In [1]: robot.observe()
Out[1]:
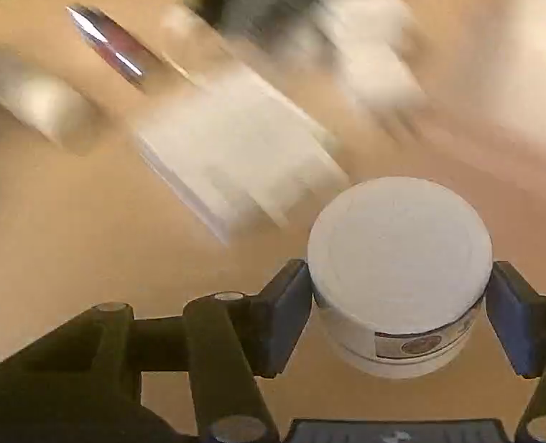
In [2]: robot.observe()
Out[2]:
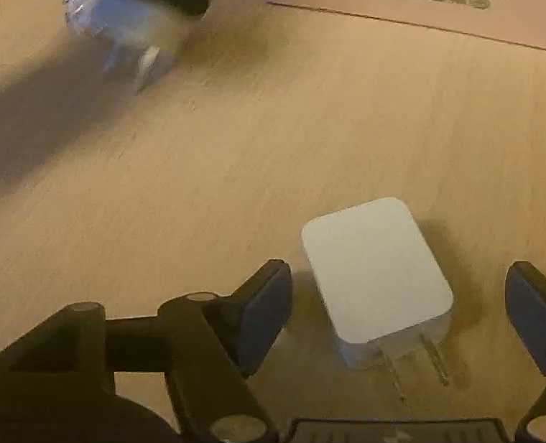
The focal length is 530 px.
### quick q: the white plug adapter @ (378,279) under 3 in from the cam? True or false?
False

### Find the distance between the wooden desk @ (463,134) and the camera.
7.8 in

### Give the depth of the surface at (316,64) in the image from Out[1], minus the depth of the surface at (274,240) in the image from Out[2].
4.5 in

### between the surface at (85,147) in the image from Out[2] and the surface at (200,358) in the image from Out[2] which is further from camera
The surface at (85,147) in the image from Out[2]

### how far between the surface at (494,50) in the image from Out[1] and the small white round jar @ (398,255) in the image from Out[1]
9.6 in

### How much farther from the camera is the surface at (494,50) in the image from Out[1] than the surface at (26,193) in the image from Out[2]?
3.1 in

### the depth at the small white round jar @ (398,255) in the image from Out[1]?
4.6 in

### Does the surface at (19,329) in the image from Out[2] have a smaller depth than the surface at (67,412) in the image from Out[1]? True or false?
False

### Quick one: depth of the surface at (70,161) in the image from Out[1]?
10.0 in

